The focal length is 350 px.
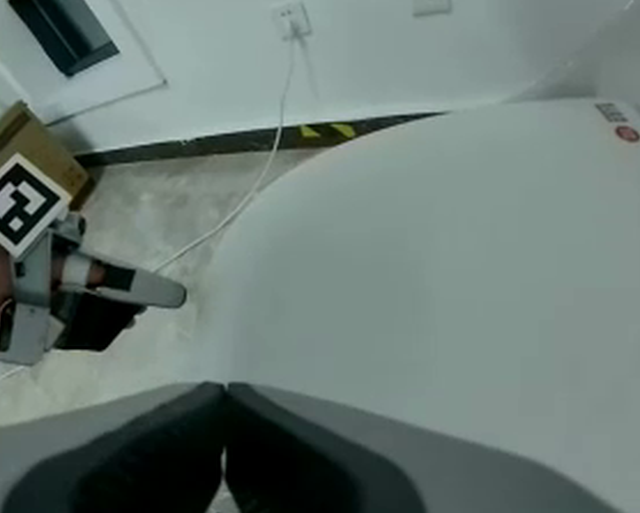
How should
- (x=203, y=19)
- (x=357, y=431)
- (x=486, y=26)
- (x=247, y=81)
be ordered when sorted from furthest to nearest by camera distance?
(x=247, y=81) > (x=203, y=19) > (x=486, y=26) > (x=357, y=431)

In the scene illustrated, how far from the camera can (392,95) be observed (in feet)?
3.078

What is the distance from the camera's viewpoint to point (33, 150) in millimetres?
1121

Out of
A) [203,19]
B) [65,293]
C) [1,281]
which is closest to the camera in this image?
[1,281]

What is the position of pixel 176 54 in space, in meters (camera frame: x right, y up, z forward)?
(-0.448, 0.668, 0.949)

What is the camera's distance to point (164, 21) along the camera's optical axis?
846mm

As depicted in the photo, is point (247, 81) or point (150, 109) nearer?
point (247, 81)

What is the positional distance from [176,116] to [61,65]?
0.979 m

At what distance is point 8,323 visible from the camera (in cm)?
19.9

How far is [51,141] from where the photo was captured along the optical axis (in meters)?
1.209

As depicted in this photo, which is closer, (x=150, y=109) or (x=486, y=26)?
(x=486, y=26)

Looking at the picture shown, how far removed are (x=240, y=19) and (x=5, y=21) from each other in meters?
1.410

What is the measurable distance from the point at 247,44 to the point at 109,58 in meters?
0.983

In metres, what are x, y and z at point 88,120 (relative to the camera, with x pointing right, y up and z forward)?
(-1.090, 0.646, 1.331)

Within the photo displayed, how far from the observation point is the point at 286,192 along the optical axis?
364 millimetres

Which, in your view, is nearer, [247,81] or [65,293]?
[65,293]

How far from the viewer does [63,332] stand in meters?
0.236

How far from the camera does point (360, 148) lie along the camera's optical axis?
37.3cm

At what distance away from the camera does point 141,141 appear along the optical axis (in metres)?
1.380

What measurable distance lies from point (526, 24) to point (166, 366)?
118.8 cm

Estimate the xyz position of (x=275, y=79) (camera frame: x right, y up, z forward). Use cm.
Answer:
(-11.8, 53.8, 97.0)

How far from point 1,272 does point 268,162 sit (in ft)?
3.410

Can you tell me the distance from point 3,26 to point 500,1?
6.763ft
